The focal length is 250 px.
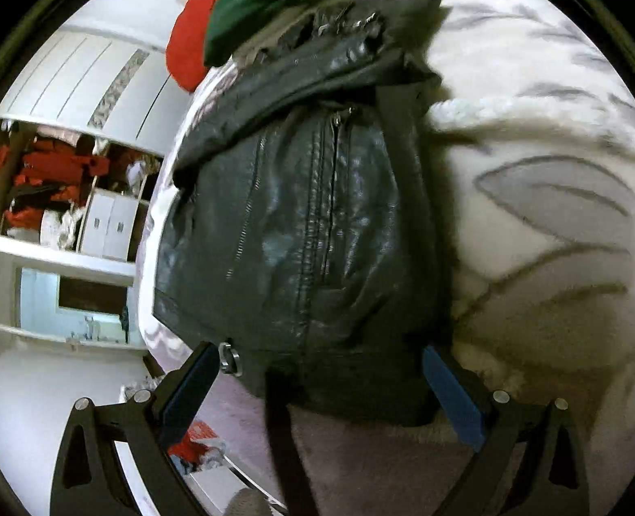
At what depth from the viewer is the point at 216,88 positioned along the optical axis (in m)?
0.504

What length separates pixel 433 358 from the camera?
0.097 metres

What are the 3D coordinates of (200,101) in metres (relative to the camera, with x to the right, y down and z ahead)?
(-0.355, -0.483, 0.587)

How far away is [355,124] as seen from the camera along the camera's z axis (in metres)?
0.147

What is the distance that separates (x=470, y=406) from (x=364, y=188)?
123 mm

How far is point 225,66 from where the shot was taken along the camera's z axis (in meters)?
0.571

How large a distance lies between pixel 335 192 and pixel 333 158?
0.080 ft

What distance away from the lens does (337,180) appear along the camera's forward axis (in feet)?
0.491

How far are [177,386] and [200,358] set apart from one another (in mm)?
22

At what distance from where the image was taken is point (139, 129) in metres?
1.419

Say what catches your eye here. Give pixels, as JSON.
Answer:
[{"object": "folded black leather jacket", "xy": [301, 223]}, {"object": "flowered bed blanket", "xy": [541, 223]}, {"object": "white wardrobe", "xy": [94, 96]}]

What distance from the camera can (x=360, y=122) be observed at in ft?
0.479

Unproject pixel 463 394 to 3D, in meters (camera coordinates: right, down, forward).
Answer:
(0.053, 0.049, 0.069)

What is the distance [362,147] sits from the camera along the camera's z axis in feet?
0.469
